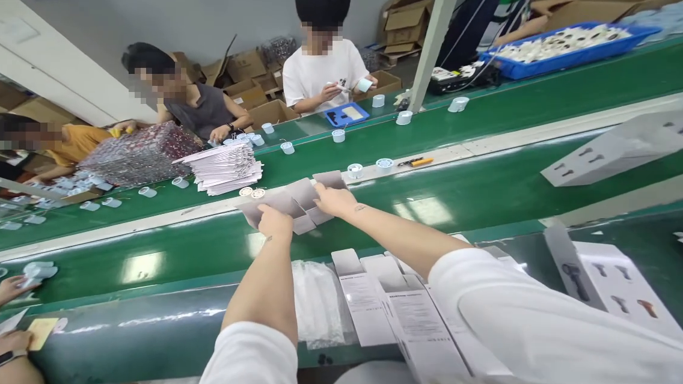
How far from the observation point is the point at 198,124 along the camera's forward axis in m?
1.044

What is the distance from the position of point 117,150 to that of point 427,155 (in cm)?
140.6

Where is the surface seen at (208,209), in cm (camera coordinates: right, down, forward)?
(-58.4, 10.1, 72.0)

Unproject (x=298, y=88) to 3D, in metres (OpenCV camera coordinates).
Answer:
(-0.242, -0.745, 1.021)

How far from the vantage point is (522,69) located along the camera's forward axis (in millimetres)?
973

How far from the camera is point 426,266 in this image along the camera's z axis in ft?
1.007

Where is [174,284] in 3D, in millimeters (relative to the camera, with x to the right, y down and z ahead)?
(-562, 418, 519)

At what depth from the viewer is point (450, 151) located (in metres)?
0.820

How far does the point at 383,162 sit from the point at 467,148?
314 mm

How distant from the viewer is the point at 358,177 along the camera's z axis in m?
0.752

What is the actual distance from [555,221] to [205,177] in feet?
3.800

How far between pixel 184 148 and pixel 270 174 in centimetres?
51.6

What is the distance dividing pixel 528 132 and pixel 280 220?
94.3cm

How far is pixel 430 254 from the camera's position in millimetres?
298

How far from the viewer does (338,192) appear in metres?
0.457

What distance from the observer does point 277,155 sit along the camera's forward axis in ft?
2.953

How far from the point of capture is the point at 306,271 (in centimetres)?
50.1
